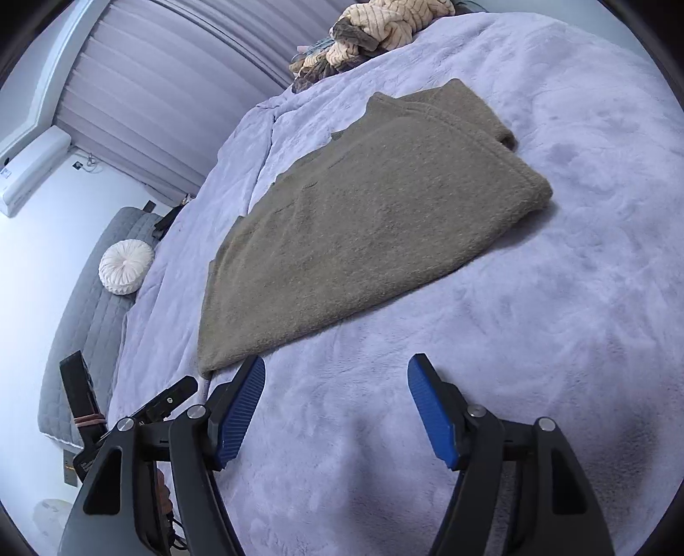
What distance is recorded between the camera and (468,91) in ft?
0.605

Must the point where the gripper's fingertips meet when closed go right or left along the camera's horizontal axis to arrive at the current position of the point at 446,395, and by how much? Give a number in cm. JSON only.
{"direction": "right", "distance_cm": 3.8}

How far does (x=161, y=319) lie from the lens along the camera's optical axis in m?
0.564

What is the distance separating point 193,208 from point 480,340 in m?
1.182

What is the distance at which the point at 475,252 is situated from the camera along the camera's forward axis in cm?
13.7

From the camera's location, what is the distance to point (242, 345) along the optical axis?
10.45 inches

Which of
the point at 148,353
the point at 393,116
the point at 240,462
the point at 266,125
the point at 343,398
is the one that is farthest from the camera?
the point at 266,125

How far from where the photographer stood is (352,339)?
17.9 centimetres

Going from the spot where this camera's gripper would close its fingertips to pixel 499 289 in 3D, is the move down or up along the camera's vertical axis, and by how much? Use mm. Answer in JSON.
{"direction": "up", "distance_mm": 38}

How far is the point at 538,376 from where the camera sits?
8.5 cm

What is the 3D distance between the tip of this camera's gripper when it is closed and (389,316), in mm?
53

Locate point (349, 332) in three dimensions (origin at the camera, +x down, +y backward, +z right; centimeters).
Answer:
(2.9, -18.3, 1.0)

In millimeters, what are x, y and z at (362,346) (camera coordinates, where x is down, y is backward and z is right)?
(36, -170, 17)

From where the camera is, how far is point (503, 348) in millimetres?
105

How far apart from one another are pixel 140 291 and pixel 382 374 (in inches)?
57.45

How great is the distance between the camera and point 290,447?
0.540ft

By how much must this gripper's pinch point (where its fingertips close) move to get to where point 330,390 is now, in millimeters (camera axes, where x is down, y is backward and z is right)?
(30, -41, -5)

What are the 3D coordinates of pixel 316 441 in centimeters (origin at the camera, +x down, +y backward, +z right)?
(9.8, -15.3, -1.2)

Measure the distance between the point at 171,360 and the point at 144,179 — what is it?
7.341 ft

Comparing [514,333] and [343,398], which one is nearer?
[514,333]

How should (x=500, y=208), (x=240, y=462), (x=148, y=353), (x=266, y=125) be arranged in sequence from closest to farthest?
(x=500, y=208) → (x=240, y=462) → (x=148, y=353) → (x=266, y=125)

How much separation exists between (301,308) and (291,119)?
532mm

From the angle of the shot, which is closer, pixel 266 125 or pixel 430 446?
pixel 430 446

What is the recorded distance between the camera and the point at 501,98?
0.523 feet

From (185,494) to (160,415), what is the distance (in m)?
0.172

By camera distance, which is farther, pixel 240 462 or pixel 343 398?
pixel 240 462

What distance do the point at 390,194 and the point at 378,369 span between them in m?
0.143
